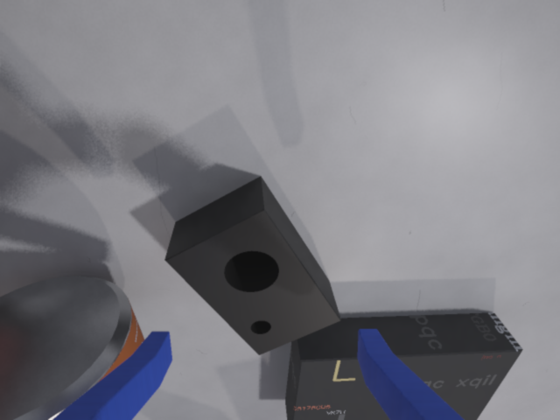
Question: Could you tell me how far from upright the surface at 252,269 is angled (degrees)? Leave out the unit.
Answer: 0

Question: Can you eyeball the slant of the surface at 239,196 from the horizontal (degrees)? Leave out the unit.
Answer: 90

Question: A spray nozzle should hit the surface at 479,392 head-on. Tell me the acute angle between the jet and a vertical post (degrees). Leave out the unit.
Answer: 0

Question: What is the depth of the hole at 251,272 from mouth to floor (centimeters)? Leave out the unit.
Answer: 2.8

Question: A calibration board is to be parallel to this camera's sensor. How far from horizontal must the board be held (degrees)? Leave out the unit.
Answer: 33

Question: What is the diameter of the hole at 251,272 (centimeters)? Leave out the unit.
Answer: 2.5

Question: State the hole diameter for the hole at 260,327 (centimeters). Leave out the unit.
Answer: 1.1

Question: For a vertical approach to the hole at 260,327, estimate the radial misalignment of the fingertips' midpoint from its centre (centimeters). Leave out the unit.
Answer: 2.0

